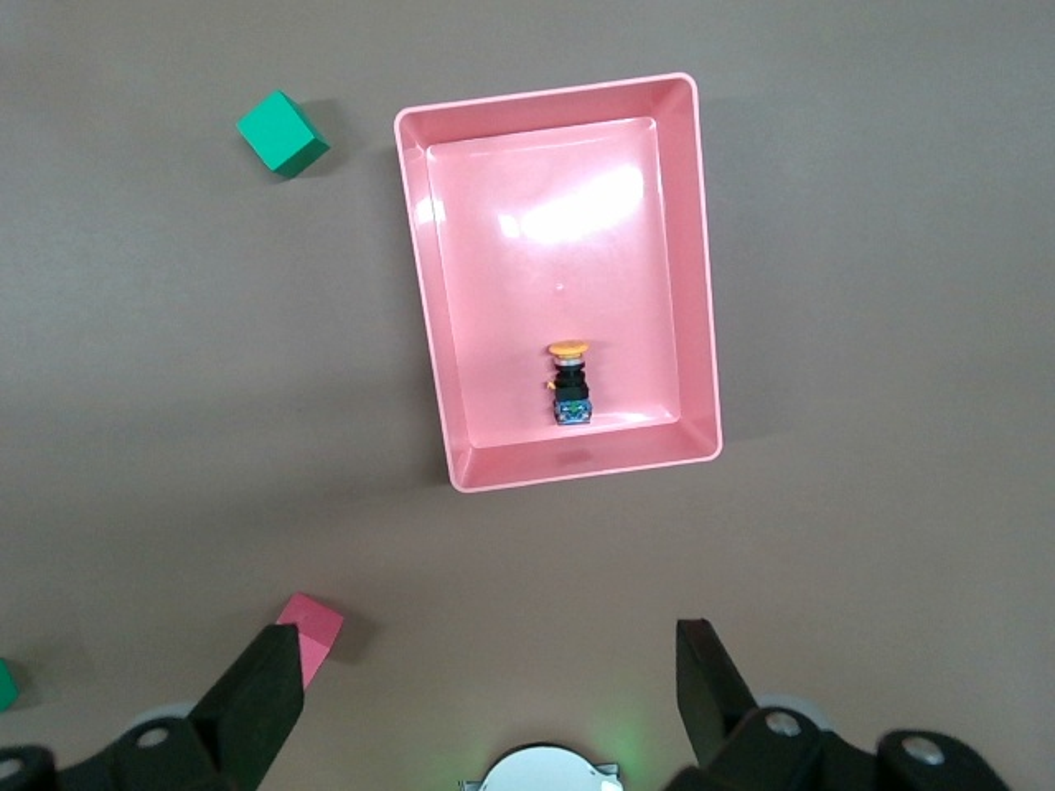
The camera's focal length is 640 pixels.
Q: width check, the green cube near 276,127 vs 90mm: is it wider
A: no
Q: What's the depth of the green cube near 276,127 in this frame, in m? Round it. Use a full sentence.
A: The green cube near 276,127 sits 0.54m from the camera.
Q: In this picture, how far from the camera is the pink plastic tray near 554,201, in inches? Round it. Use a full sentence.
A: From the viewpoint of this photo, the pink plastic tray near 554,201 is 24in away.
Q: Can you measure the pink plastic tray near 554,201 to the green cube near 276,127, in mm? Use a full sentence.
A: From the pink plastic tray near 554,201 to the green cube near 276,127 it is 252mm.
